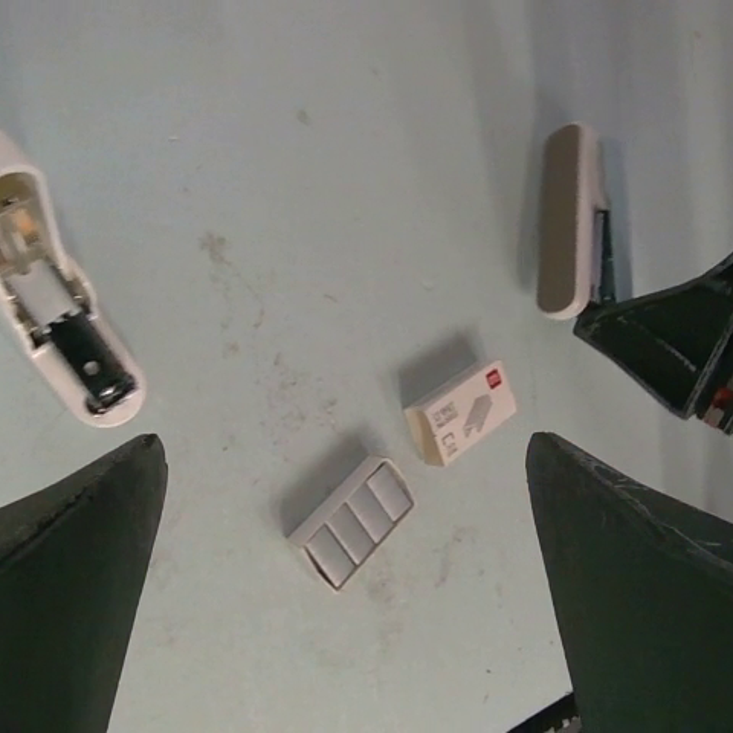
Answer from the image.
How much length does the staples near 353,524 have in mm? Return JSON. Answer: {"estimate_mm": 57}
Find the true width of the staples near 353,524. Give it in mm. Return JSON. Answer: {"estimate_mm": 33}
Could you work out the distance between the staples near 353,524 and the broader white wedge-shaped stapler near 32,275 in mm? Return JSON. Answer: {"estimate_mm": 158}
